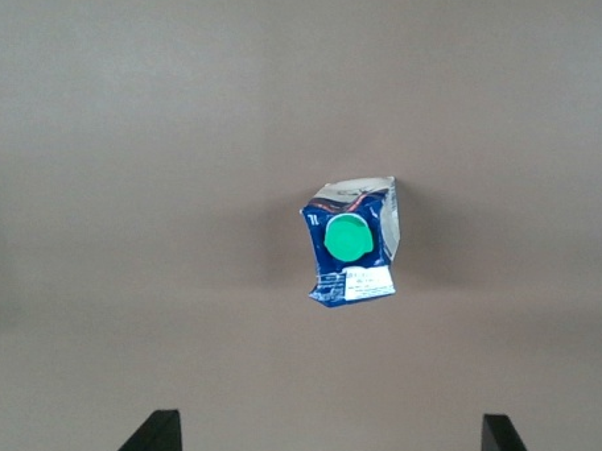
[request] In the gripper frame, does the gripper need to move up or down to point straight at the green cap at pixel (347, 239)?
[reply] up
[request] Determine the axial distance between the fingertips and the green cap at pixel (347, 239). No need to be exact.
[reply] about 20 cm
